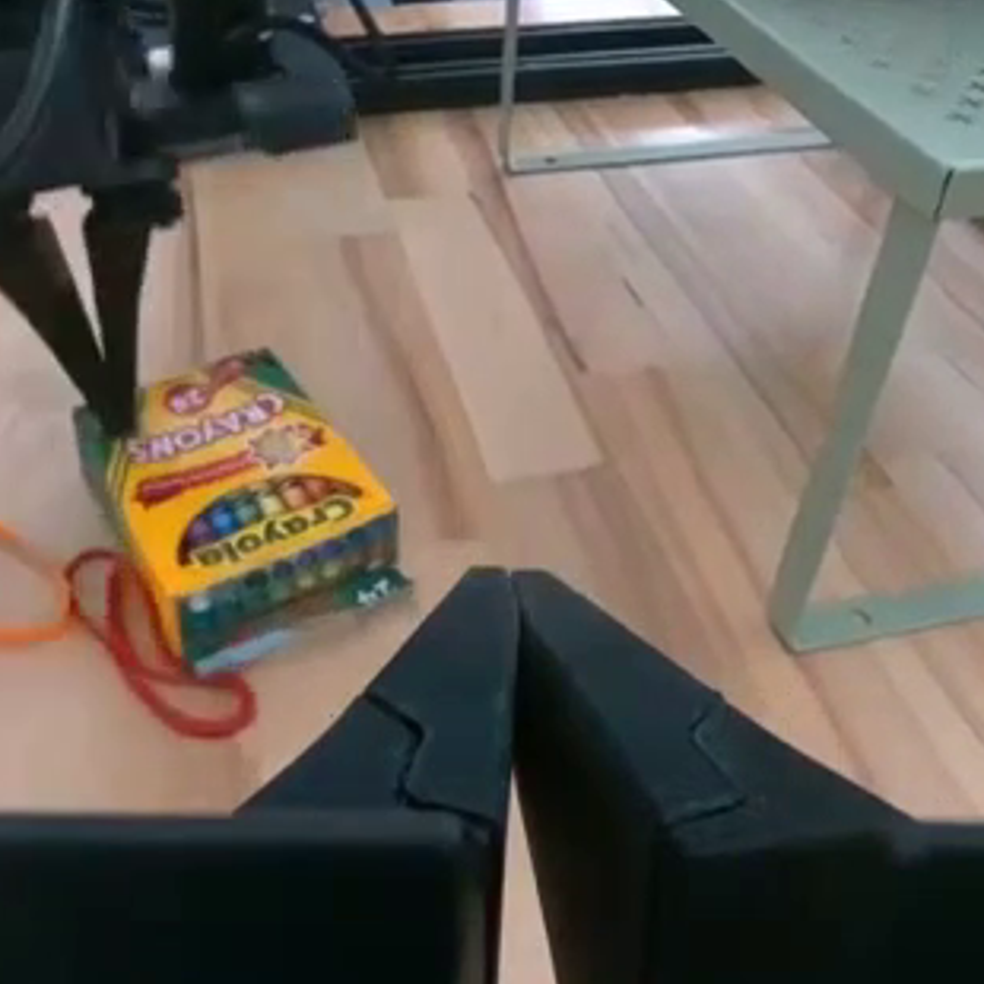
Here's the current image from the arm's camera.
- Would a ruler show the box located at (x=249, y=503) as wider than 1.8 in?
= Yes
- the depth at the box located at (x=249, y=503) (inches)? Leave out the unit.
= 12.1
